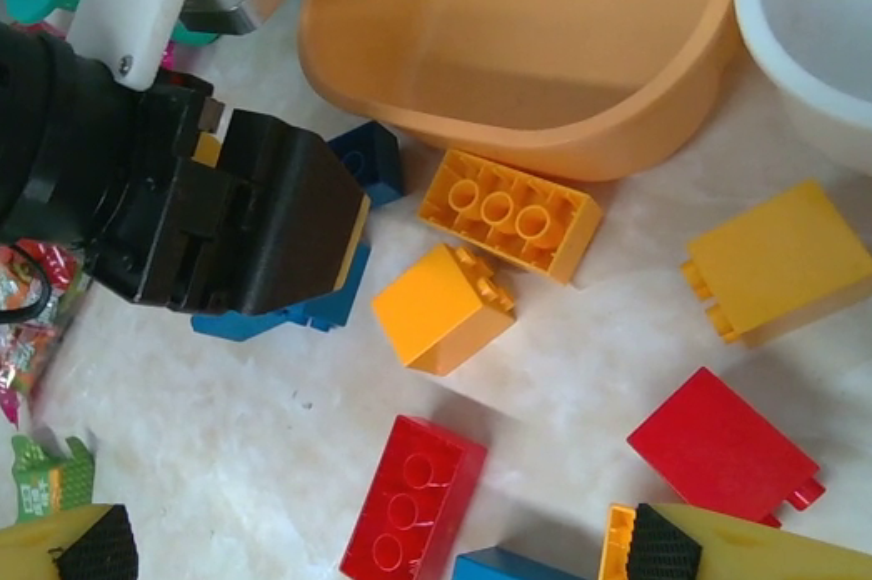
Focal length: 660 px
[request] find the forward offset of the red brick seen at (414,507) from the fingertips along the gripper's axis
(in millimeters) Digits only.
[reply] 112
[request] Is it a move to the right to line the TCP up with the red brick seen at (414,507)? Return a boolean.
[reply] True
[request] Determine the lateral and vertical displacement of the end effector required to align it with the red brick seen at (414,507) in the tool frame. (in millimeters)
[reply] 12 to the right, 103 down
